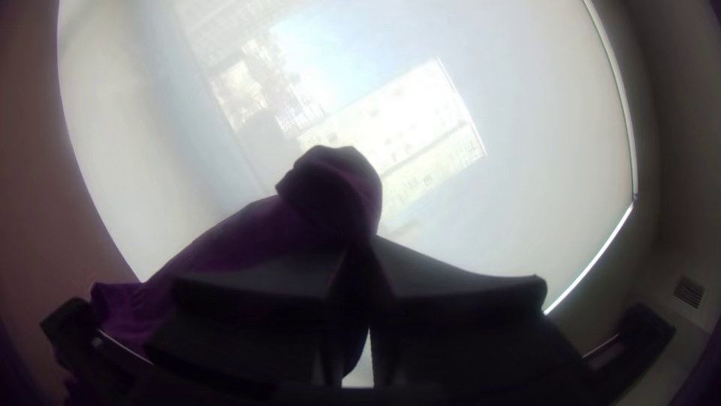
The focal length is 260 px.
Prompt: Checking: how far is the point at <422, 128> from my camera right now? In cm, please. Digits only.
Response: 41.9

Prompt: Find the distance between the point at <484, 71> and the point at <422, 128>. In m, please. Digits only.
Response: 0.174

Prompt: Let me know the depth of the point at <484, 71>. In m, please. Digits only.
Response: 0.419

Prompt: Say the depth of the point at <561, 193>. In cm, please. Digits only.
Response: 48.9

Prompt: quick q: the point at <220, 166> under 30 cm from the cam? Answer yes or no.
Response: No.

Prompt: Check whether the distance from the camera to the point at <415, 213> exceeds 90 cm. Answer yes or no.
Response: No.

